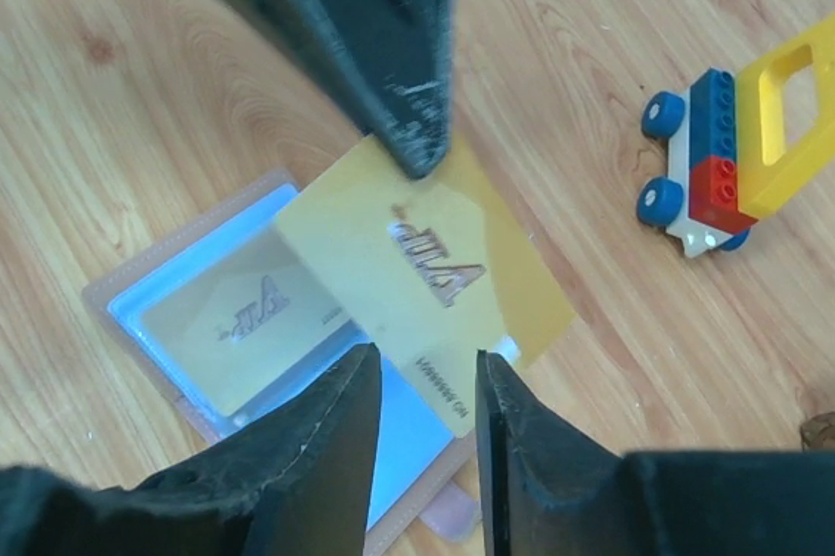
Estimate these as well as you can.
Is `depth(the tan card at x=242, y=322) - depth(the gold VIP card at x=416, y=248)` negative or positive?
positive

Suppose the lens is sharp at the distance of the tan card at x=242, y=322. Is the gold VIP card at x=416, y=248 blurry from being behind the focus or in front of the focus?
in front of the focus

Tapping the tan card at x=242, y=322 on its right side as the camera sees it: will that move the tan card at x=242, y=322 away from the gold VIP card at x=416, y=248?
yes

